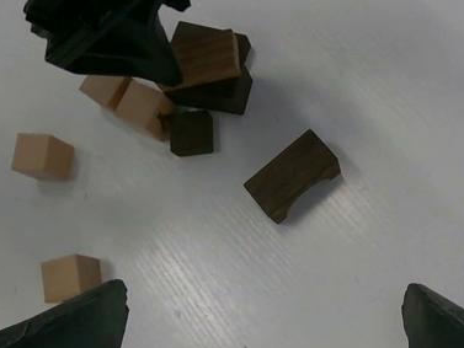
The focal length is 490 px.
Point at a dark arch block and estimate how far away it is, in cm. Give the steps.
Position in the image: (294, 176)
Edges: (259, 206), (328, 148)
Apparent size = √((328 − 259)² + (206 − 148)²) = 90 px
Physical size ≈ 5.9 cm
Depth = focal length × physical size / apparent size = 490 × 5.9 / 90 = 32.1 cm
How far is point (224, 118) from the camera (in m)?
0.369
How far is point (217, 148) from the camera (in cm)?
36.7
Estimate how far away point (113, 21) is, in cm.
23.4
